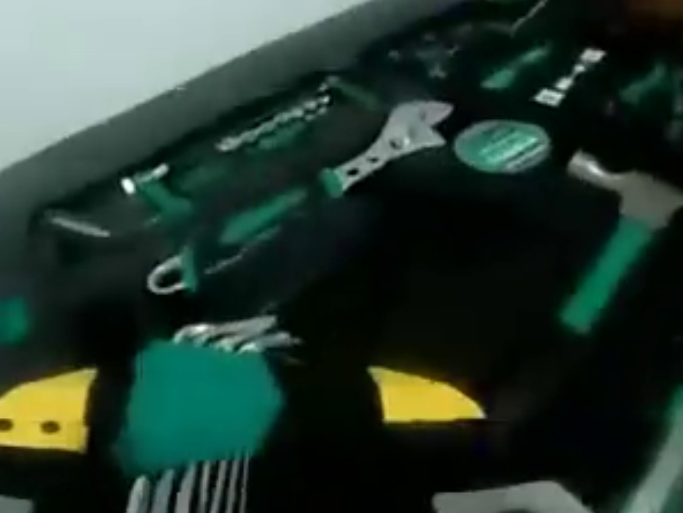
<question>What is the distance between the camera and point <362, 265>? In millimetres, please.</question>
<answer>Around 200 mm.</answer>
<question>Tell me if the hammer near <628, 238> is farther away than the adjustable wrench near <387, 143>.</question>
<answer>No.</answer>
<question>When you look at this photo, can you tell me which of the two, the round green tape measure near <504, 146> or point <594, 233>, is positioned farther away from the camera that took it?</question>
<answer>That would be the round green tape measure near <504, 146>.</answer>
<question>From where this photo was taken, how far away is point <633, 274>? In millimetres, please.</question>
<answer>Looks like 167 mm.</answer>
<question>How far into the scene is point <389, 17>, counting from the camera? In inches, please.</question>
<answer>It's about 21.2 in away.</answer>
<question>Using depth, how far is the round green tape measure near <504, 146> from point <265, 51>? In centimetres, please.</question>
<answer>Best guess: 39.6 cm.</answer>
